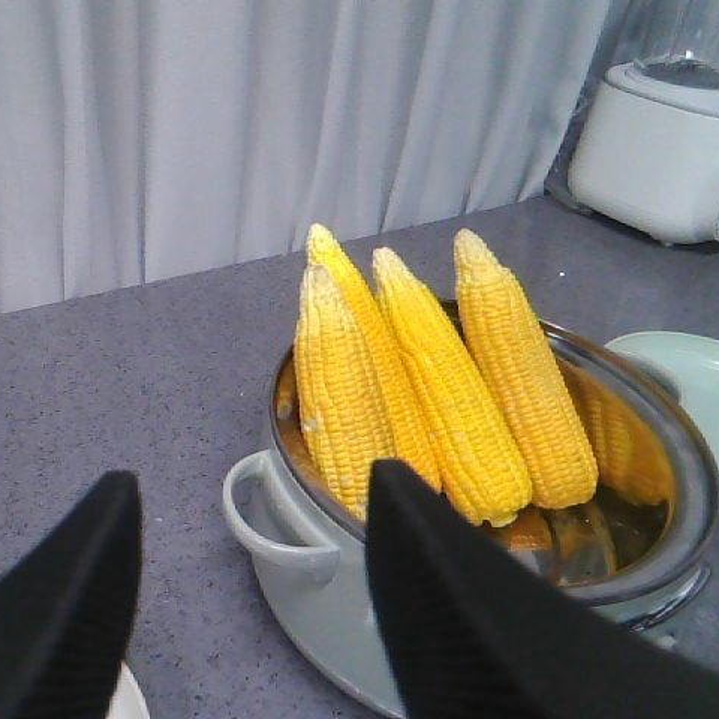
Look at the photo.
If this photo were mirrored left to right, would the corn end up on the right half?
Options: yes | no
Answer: no
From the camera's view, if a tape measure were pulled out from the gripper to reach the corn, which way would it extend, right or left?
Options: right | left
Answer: right
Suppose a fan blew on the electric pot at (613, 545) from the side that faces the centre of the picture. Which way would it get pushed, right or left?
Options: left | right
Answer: right
